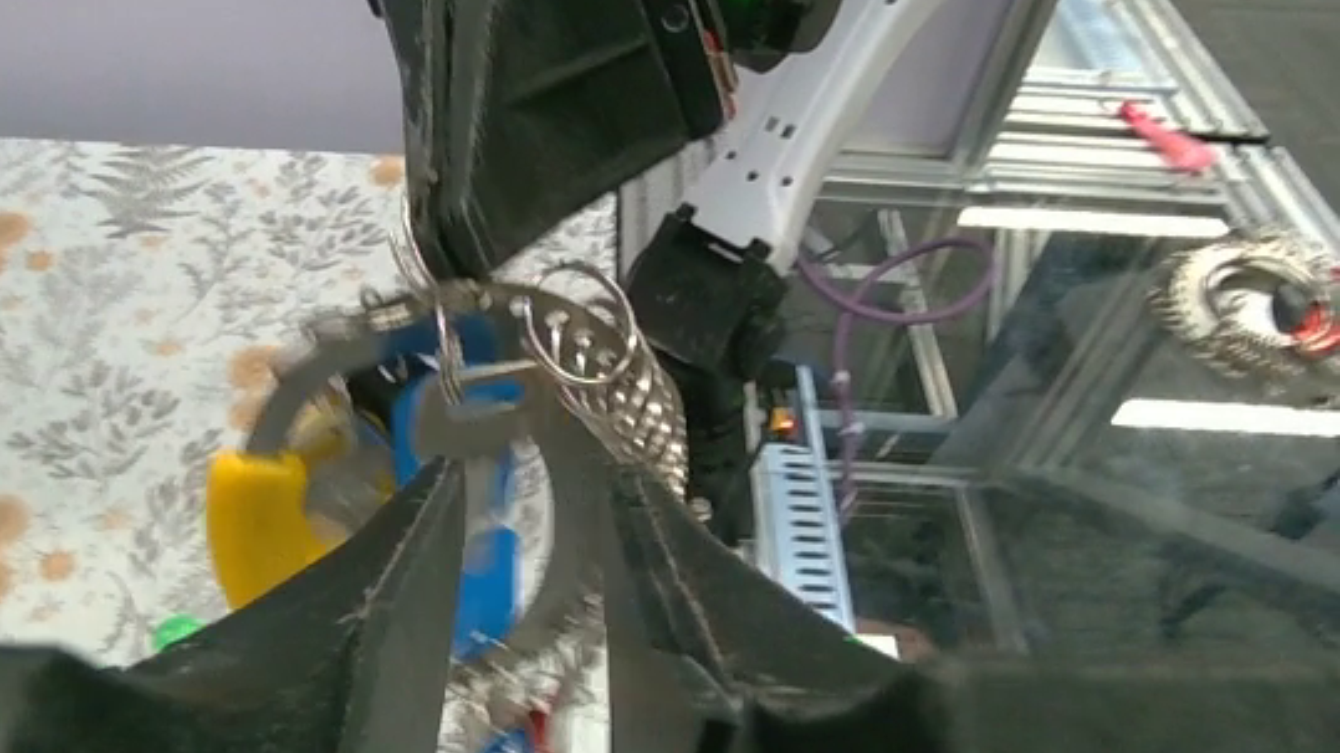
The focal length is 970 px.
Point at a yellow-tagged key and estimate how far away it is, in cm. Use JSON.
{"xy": [264, 543], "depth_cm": 17.5}
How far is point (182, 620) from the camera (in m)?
0.527
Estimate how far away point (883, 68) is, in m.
0.520
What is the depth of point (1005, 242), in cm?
77.2
